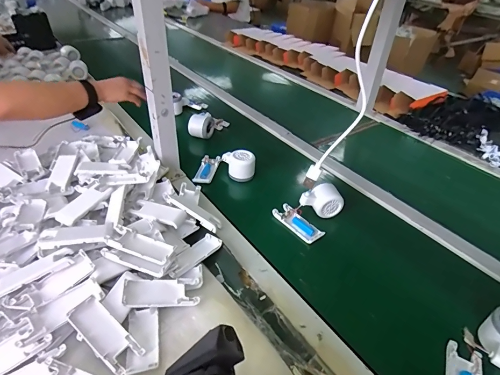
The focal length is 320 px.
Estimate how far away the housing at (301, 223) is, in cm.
61.8
